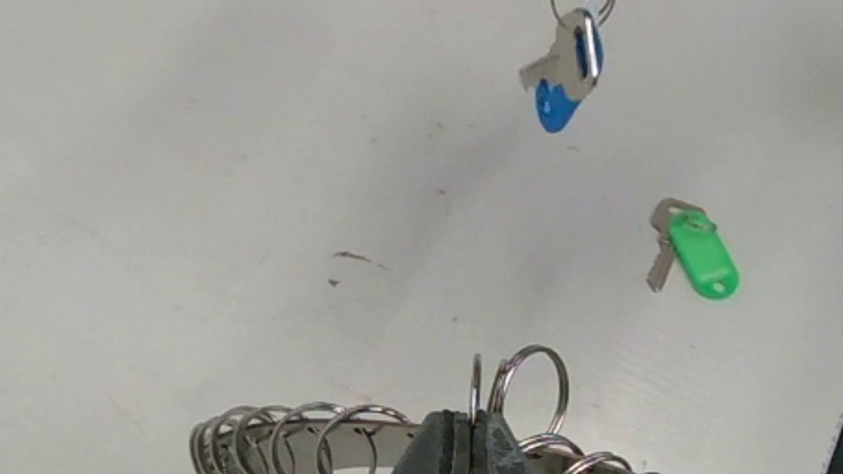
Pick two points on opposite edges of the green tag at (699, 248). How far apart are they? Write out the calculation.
Actual size ≈ 4.8 cm
Edge pixels: (681, 211), (724, 297)
Size in pixels = √((724 - 681)² + (297 - 211)²) = 96 px
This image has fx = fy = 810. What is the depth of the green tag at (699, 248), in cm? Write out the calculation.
Distance = focal length × actual size / size in pixels = 810 × 4.8 / 96 = 40.5 cm
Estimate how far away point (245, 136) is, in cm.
41.9
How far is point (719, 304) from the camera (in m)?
0.38
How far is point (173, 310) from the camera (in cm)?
36.9
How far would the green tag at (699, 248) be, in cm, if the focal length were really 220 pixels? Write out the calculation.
Distance = focal length × actual size / size in pixels = 220 × 4.8 / 96 = 11.0 cm
